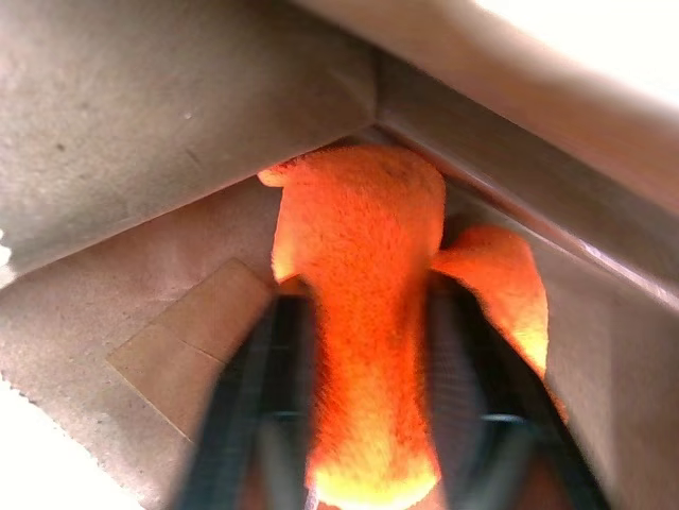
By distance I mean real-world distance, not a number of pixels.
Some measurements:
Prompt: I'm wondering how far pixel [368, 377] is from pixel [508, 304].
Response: About 49 millimeters

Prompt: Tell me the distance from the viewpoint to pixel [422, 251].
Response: About 97 millimeters

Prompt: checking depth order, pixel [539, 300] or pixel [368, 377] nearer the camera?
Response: Pixel [368, 377]

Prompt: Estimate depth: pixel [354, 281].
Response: About 90 millimeters

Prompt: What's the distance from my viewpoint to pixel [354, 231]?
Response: About 92 millimeters

